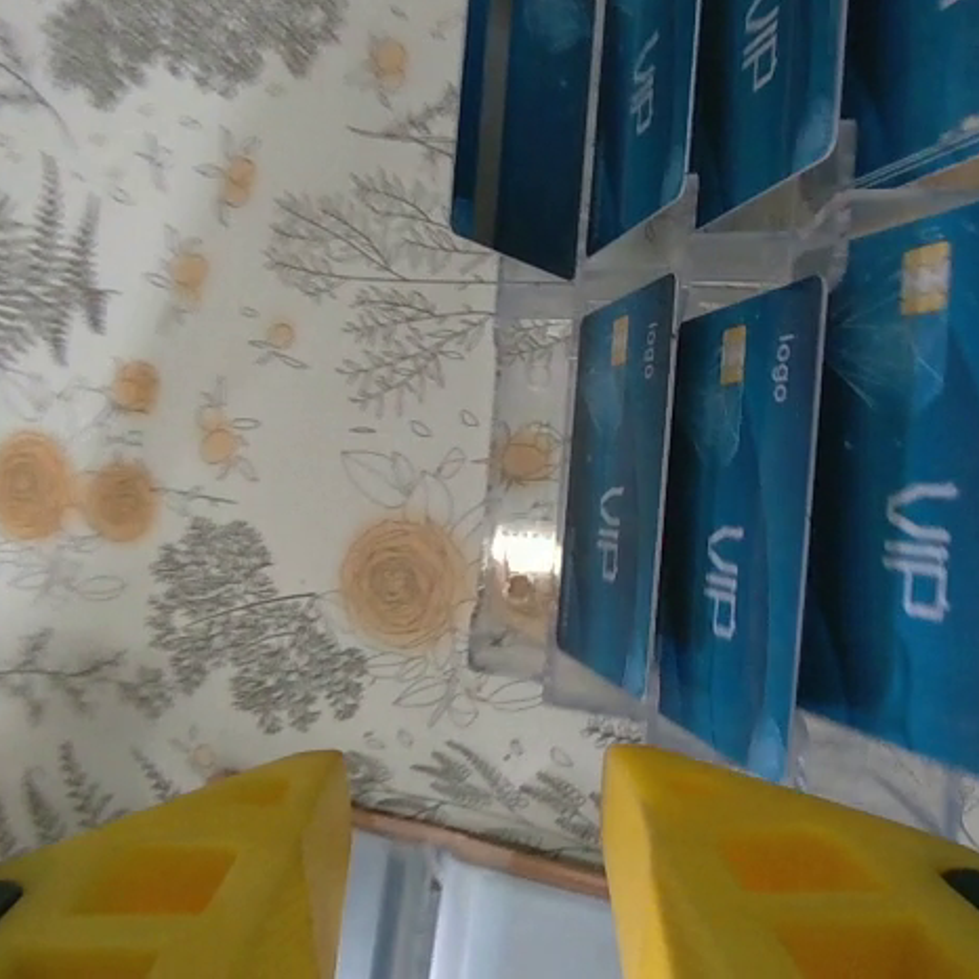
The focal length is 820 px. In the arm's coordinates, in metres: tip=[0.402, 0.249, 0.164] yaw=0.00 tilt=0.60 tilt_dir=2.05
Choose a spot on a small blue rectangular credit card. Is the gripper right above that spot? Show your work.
Small blue rectangular credit card: at (933, 652)
Where the gripper would land: (597, 670)
Error right in the picture ≈ 0.057 m
Error up in the picture ≈ 0.010 m
Picture right, in the arm's axes = (cos(yaw), sin(yaw)) = (cos(0.00), sin(0.00)) = (1.000, 0.000)
Picture up, in the arm's axes = (-sin(yaw), cos(yaw)) = (0.000, 1.000)
Move = error right · picture right + error up · picture up = 0.057 · (1.000, 0.000) + 0.010 · (0.000, 1.000) = (0.057, 0.010) m
Target = tip + move = (0.402, 0.249) + (0.057, 0.010) = (0.459, 0.259) m
Length of the move = √(0.057² + 0.010²) = 0.058 m
Lined up (within 0.02 m)? 0.058 ≥ 0.02, so no
